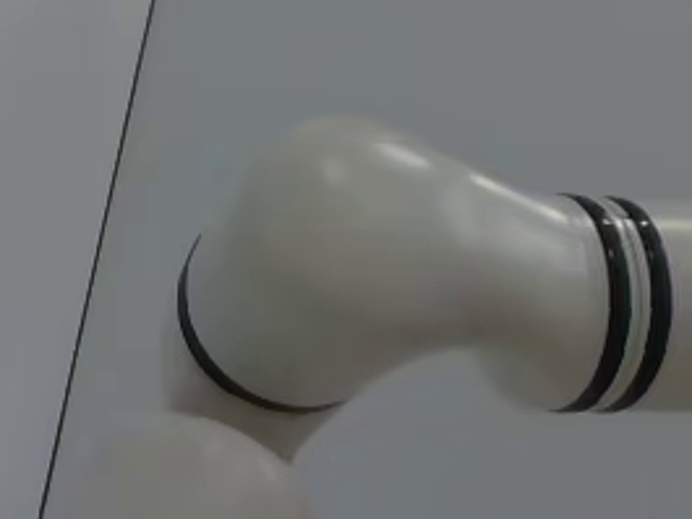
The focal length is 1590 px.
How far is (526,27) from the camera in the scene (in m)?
1.064

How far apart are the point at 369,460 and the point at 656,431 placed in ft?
0.553

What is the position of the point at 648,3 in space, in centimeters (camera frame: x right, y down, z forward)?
(19.3, -16.5, 105.6)

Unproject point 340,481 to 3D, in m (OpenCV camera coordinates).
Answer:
(-0.003, 0.136, 0.973)

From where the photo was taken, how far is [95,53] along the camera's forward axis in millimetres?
1037

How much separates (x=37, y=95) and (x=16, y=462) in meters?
0.228

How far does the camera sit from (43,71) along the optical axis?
97.4 cm

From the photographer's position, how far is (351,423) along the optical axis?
983mm

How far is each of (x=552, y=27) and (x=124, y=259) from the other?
1.046ft

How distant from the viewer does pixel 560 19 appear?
3.483 feet

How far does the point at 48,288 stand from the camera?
991 mm

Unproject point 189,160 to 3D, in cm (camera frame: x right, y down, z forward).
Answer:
(-10.5, -6.7, 106.7)

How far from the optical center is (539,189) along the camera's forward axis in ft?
3.364

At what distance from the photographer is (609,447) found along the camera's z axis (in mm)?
957

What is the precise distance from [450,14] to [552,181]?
0.455 feet

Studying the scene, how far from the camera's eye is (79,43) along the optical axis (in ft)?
3.334
